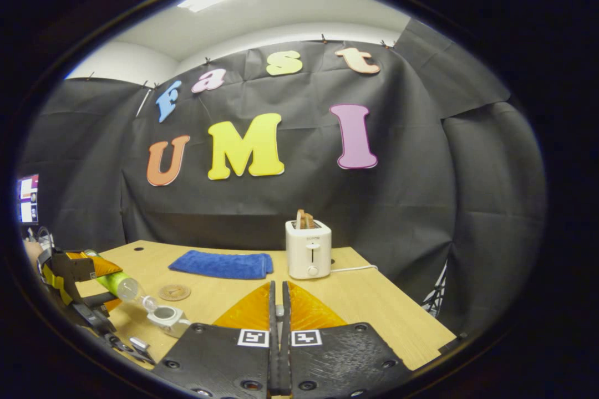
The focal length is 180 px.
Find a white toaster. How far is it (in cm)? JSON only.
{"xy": [307, 249], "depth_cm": 47.1}
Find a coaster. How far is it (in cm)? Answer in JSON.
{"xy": [174, 292], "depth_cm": 40.7}
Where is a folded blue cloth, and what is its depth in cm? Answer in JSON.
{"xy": [221, 265], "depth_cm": 61.6}
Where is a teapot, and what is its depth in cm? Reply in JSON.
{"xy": [166, 317], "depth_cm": 23.0}
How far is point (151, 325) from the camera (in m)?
0.243
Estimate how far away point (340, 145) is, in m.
0.613
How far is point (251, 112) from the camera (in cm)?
70.3
